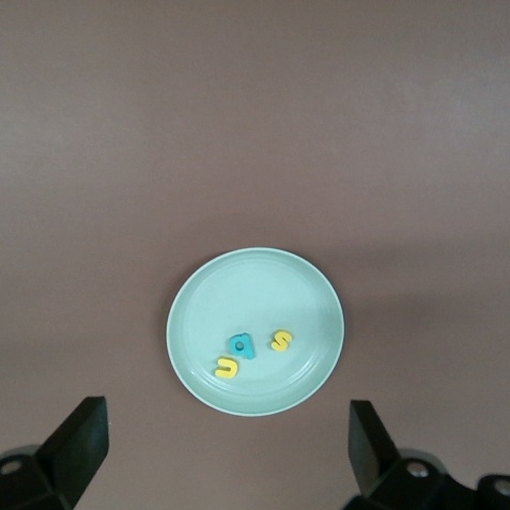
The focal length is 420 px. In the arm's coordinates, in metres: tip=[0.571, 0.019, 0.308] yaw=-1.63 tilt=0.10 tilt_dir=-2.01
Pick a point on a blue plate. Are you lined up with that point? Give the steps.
Blue plate: at (255, 291)
Going straight down, the gripper lands at: (221, 270)
Gap right in the image ~ 0.037 m
Gap up in the image ~ -0.026 m
Image right, in the arm's axes = (cos(yaw), sin(yaw)) = (cos(-1.63), sin(-1.63)) = (-0.059, -0.998)
Image up, in the arm's axes = (-sin(yaw), cos(yaw)) = (0.998, -0.059)
Move = gap right * image right + gap up * image up = 0.037 * (-0.059, -0.998) + (-0.026) * (0.998, -0.059) = (-0.028, -0.035) m
New position = tip + move = (0.571, 0.019) + (-0.028, -0.035) = (0.543, -0.016) m
Distance to move = sqrt((-0.028)**2 + (-0.035)**2) = 0.045 m
Lined up (within 0.02 m)? 0.045 >= 0.02, so no
